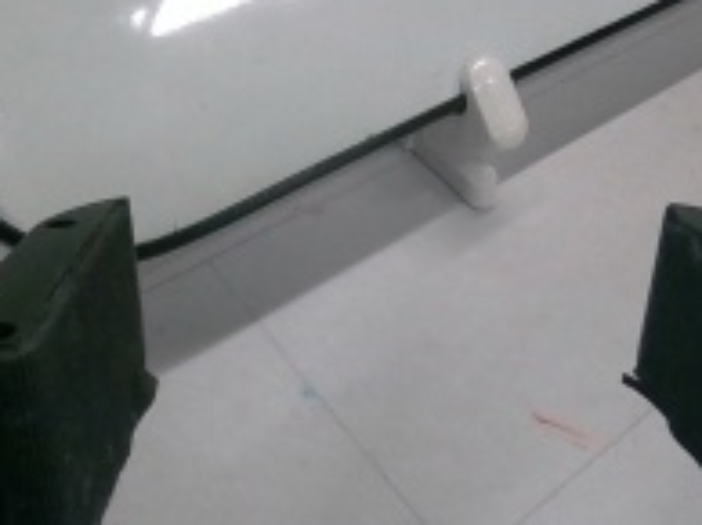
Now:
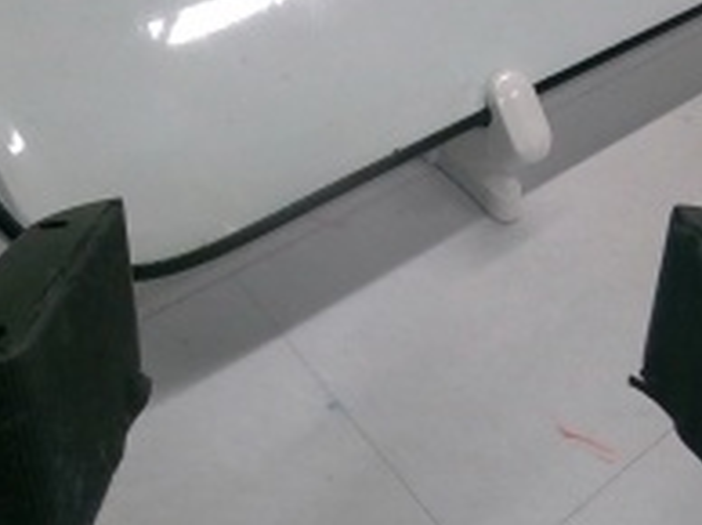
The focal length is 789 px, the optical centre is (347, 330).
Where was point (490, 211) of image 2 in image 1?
[465, 198]
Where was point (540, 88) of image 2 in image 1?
[516, 76]
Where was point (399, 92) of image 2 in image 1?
[375, 78]
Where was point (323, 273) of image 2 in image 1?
[299, 260]
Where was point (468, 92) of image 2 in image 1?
[444, 79]
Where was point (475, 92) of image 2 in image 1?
[451, 79]
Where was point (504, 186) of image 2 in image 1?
[480, 173]
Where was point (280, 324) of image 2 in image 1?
[255, 311]
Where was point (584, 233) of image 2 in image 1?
[560, 221]
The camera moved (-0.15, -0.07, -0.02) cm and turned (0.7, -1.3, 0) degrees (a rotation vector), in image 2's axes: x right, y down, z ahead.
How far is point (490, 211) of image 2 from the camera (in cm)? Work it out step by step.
Match in image 1: (465, 198)
Lens distortion: small
Without the rotation = (465, 198) rotated by (-0.7, 1.3, 0) degrees = (483, 207)
Parallax in x = 483 - 490 = -7 px, too small to triangulate
Depth ≈ 21.1 cm
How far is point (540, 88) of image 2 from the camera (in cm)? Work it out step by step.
Match in image 1: (516, 76)
Lens distortion: small
Without the rotation = (516, 76) rotated by (-0.7, 1.3, 0) degrees = (534, 85)
Parallax in x = 534 - 540 = -6 px, too small to triangulate
Depth ≈ 19.6 cm
